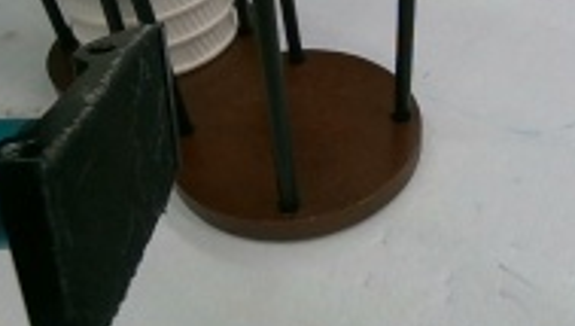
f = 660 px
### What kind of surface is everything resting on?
A plain white surface with faint marks

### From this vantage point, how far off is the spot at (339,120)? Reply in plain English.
The spot at (339,120) sits 10.9 inches from the camera.

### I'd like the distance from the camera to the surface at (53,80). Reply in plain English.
The distance from the camera to the surface at (53,80) is 12.7 inches.

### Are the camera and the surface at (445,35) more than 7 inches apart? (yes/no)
yes

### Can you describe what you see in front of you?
A brown disc-like base with several thin dark rods rising from it stands on a pale surface. A white, ribbed object sits among the rods toward the back left. Part of my black gripper fills the left side of the view.

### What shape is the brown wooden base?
Round and flat, like a disc

